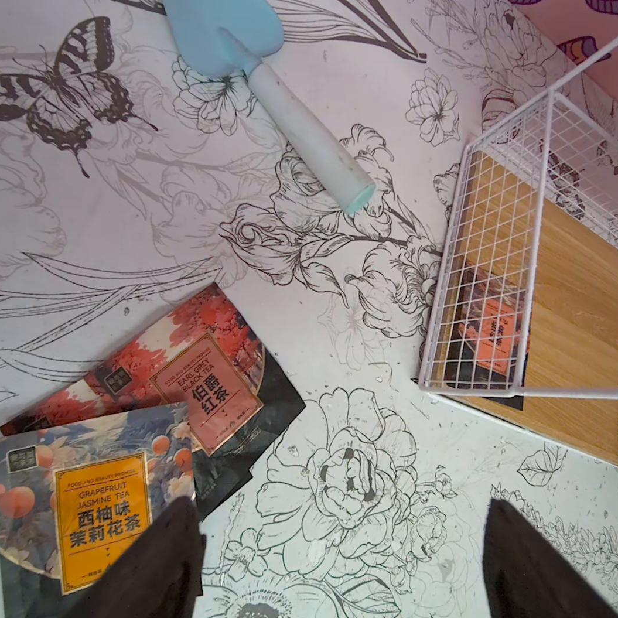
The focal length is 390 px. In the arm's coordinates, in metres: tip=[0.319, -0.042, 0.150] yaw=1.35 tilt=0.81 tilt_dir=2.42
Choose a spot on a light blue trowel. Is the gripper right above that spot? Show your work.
Light blue trowel: at (224, 22)
Spot straight below the gripper: (230, 449)
Gap right in the picture ≈ -0.019 m
Gap up in the picture ≈ 0.245 m
Picture right, in the arm's axes = (cos(yaw), sin(yaw)) = (cos(1.35), sin(1.35)) = (0.219, 0.976)
Picture up, in the arm's axes = (-sin(yaw), cos(yaw)) = (-0.976, 0.219)
Move = gap right × picture right + gap up × picture up = -0.019 × (0.219, 0.976) + 0.245 × (-0.976, 0.219) = (-0.243, 0.035) m
Goal = tip + move = (0.319, -0.042) + (-0.243, 0.035) = (0.076, -0.007) m
Length of the move = √((-0.243)² + 0.035²) = 0.246 m
Lined up (within 0.02 m)? 0.246 ≥ 0.02, so no
